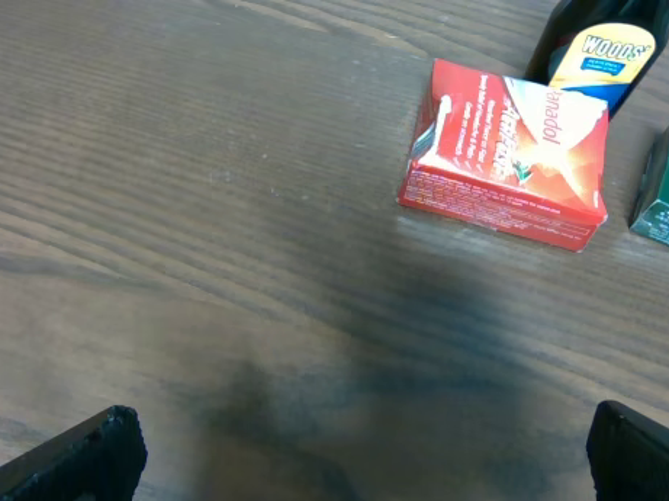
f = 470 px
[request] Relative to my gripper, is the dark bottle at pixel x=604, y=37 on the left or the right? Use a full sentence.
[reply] In this image, the dark bottle at pixel x=604, y=37 sits on the gripper's right.
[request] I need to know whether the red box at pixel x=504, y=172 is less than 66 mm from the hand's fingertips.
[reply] No
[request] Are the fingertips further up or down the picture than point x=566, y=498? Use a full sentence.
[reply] In the picture, the fingertips appear further up.
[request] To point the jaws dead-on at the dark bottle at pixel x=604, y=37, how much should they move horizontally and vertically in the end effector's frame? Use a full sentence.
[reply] The alignment correction needed for the dark bottle at pixel x=604, y=37 in the gripper's own frame is 10.8 cm to the right and 7.1 cm up.
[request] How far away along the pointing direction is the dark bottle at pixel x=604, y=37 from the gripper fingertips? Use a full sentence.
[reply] The forward offset of the dark bottle at pixel x=604, y=37 from the gripper's fingertips along the gripper's axis is 15.4 cm.
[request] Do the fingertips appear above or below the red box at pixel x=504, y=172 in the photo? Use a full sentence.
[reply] The fingertips appear below the red box at pixel x=504, y=172 in the photo.
